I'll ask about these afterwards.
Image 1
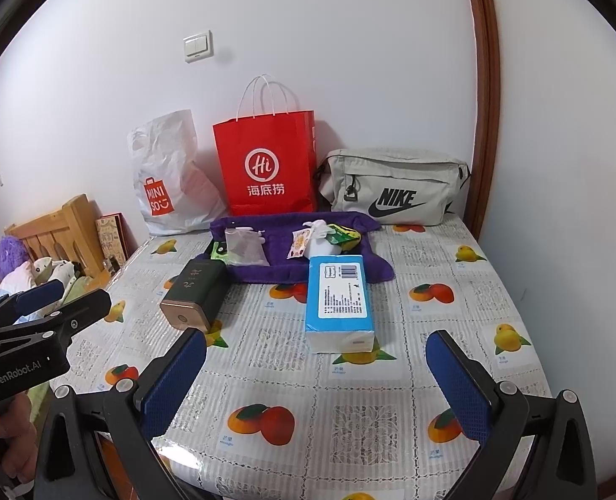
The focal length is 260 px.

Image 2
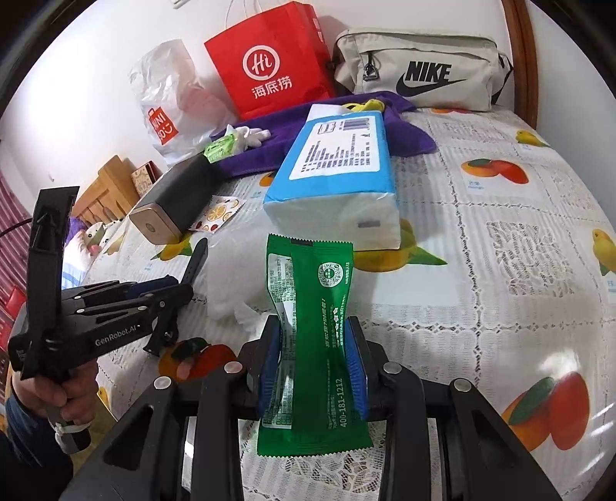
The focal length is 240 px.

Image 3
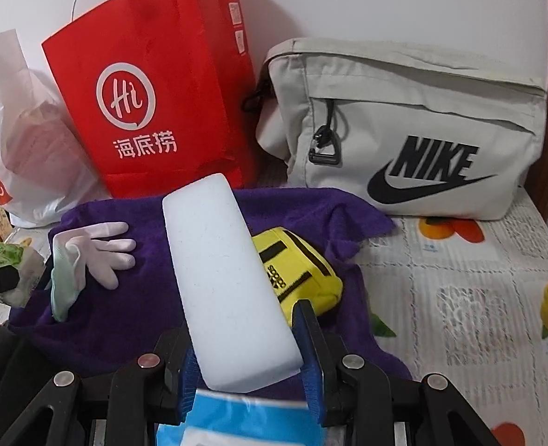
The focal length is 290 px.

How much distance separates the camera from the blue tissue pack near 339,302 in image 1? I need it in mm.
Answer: Close to 346 millimeters.
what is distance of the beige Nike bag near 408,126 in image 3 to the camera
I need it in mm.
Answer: Depth: 233 millimeters.
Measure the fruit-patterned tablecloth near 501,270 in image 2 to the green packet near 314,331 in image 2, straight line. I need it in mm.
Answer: Close to 135 millimeters.
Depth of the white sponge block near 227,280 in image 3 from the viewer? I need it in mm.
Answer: I'd estimate 93 millimeters.
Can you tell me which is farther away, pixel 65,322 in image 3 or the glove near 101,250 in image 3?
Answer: the glove near 101,250 in image 3
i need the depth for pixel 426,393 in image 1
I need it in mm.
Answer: About 269 millimeters from the camera.
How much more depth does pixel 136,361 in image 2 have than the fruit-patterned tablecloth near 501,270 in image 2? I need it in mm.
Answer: Roughly 37 millimeters farther from the camera.
